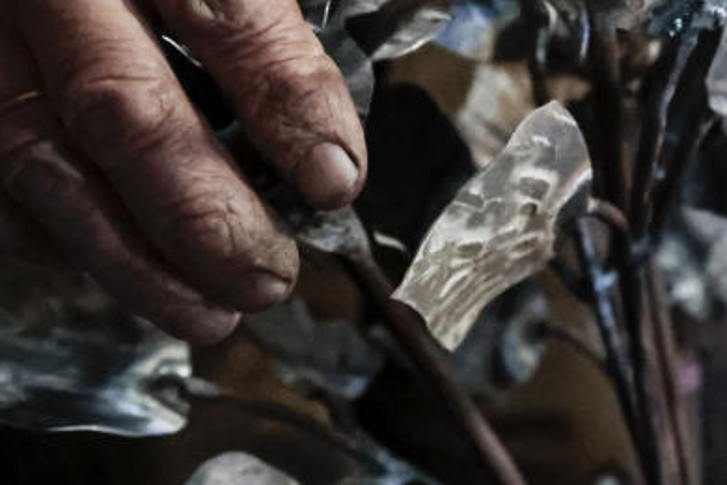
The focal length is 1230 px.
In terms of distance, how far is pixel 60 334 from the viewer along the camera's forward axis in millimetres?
353

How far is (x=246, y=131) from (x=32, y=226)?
9 cm

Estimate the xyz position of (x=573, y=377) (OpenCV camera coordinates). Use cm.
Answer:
(10, 7, 61)

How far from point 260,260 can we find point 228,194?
18 millimetres

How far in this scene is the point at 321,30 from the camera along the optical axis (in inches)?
12.8

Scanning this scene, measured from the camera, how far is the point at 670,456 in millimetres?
387

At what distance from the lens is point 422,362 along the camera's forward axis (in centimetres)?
35

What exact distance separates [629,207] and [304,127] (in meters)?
0.10

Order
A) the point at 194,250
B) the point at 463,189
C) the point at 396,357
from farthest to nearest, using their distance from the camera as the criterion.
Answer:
the point at 396,357 > the point at 194,250 > the point at 463,189

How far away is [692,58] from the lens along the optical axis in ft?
1.02

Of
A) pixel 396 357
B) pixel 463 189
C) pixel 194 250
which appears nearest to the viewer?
pixel 463 189

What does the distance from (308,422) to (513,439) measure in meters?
0.26

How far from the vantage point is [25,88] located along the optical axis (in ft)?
1.15

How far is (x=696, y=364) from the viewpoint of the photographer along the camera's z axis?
490 millimetres

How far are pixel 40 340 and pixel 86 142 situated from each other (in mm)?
61

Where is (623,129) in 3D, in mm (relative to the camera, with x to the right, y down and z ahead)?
(74, -32, 343)

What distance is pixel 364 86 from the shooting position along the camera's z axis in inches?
12.9

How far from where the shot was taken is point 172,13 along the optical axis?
0.32 meters

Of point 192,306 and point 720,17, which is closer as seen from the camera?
point 720,17

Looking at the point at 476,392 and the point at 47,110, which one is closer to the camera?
the point at 47,110

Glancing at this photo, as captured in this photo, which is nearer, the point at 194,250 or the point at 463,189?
the point at 463,189

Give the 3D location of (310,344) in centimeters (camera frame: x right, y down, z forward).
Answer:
(-2, 3, 40)
